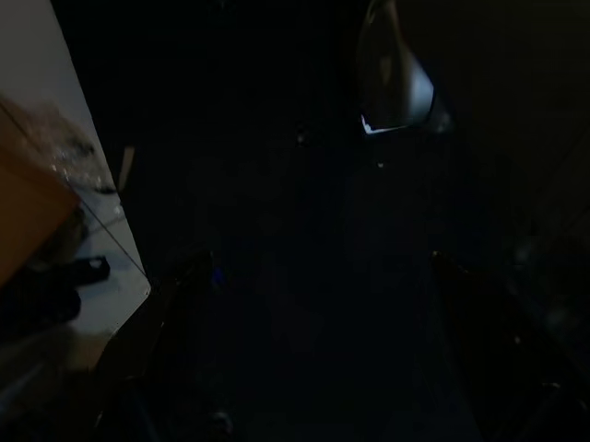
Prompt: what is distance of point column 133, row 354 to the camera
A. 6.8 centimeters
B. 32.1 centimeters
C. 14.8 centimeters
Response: A

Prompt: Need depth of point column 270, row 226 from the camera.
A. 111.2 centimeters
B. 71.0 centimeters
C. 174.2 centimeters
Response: B

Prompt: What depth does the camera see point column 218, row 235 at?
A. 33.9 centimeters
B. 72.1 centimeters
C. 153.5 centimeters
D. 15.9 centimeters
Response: B

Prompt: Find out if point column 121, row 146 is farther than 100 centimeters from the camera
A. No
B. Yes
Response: A

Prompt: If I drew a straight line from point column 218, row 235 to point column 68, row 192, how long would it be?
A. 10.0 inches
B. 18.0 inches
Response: A

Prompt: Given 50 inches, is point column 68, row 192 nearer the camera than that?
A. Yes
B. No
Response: A

